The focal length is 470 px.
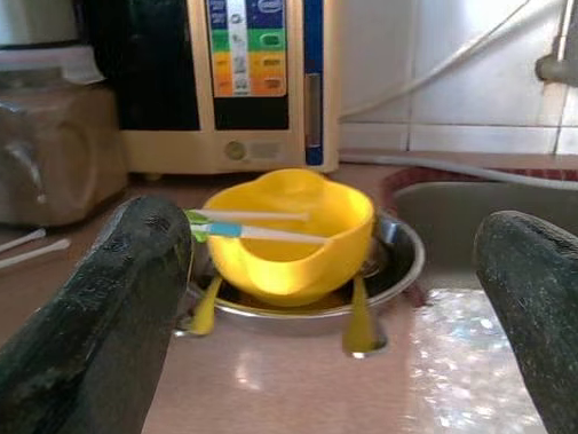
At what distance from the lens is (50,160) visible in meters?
0.369

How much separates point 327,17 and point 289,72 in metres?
0.060

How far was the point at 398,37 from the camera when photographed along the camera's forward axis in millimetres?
558

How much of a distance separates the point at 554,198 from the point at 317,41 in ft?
1.092

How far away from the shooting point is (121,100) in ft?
1.468

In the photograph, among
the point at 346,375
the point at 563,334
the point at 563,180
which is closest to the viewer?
the point at 563,334

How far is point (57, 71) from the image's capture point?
36.5cm

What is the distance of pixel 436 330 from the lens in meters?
0.213

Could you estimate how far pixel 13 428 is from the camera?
5.2 cm

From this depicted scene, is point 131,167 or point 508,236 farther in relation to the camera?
point 131,167

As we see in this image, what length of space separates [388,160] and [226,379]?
14.96 inches

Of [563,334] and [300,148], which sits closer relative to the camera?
[563,334]

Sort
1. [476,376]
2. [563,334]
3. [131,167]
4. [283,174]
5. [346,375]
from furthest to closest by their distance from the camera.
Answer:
[131,167] > [283,174] > [346,375] > [476,376] > [563,334]

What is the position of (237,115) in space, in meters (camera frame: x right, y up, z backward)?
(-0.050, 0.099, -0.444)

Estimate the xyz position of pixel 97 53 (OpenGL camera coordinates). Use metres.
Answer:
(-0.179, 0.154, -0.432)

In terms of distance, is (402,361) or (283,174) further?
(283,174)

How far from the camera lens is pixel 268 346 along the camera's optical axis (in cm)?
26.0

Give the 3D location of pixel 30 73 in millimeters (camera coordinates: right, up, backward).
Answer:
(-197, 110, -354)

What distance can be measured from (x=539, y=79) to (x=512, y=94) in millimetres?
37

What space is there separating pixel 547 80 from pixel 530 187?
151 millimetres

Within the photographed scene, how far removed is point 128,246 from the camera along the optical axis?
7.8 cm

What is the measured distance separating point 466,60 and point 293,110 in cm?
26.6

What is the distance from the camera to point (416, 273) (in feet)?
0.898
